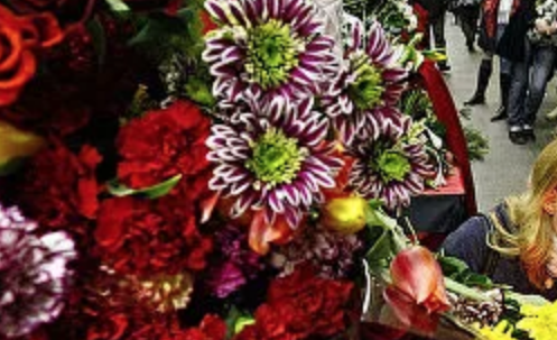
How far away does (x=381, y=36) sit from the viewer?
0.74m

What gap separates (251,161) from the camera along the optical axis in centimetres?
65

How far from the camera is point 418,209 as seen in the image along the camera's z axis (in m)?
2.63

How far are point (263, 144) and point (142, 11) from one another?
0.16 meters

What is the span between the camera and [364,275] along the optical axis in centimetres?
71

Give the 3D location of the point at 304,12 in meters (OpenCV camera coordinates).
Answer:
(0.03, -0.15, 0.68)

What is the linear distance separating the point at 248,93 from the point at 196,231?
0.14 m

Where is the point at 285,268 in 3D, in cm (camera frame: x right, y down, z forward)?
(1, 11, 71)

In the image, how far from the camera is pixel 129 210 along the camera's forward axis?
645mm

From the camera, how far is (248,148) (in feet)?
2.15

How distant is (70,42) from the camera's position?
64cm

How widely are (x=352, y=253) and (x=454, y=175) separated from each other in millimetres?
2210

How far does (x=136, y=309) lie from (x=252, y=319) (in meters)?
0.12

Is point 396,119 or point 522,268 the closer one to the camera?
point 396,119

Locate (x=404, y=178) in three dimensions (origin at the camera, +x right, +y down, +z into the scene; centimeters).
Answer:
(14, 1, 75)

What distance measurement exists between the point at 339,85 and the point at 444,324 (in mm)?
284

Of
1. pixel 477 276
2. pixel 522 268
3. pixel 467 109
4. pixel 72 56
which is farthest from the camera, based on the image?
pixel 467 109

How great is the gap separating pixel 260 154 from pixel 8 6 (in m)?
0.24

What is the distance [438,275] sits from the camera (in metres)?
0.69

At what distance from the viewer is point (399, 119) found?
0.74 metres

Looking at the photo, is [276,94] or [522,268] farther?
[522,268]

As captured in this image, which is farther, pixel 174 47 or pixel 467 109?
pixel 467 109

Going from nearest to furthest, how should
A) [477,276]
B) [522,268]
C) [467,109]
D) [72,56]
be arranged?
1. [72,56]
2. [477,276]
3. [522,268]
4. [467,109]
